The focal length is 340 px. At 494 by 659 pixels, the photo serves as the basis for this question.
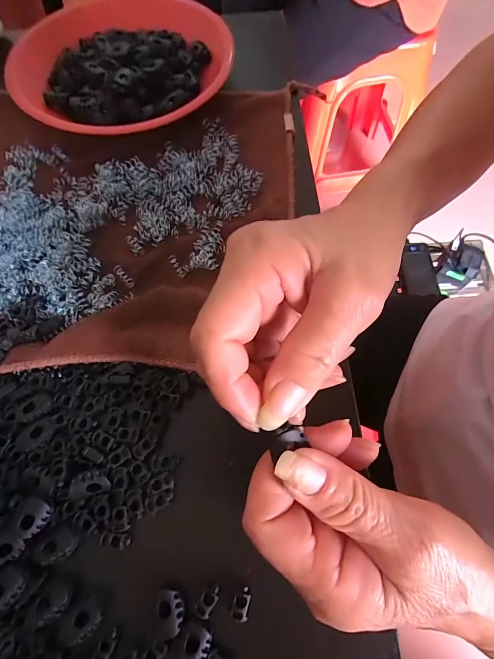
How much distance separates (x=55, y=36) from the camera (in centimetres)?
34.3

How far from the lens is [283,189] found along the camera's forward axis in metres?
0.283

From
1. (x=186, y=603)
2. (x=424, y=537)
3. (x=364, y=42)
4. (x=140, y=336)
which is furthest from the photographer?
(x=364, y=42)

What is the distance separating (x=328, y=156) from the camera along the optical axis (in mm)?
1376

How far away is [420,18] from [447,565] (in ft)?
3.223

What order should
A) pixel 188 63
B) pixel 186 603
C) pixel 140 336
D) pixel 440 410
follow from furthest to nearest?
pixel 188 63, pixel 440 410, pixel 140 336, pixel 186 603

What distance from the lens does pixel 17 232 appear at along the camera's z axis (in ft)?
0.855

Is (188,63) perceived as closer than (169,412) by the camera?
No

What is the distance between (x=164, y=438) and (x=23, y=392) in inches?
3.83

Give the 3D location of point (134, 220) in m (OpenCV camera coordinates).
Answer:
(-0.088, -0.084, 0.272)

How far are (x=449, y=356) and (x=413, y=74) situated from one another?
3.044 feet

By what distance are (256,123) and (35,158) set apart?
19.3cm

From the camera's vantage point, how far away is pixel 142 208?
0.274 metres

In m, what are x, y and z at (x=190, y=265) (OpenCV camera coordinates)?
(-0.041, -0.046, 0.251)

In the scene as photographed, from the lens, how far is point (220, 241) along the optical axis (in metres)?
0.258

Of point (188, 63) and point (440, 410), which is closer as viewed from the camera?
point (440, 410)

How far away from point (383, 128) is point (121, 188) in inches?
53.55

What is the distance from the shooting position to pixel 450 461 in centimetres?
27.9

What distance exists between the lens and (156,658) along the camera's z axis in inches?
6.27

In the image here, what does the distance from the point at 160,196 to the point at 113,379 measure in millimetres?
150

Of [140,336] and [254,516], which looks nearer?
[254,516]

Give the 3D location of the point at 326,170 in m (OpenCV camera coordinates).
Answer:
(0.330, -0.645, 1.410)

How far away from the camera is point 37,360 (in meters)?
0.214
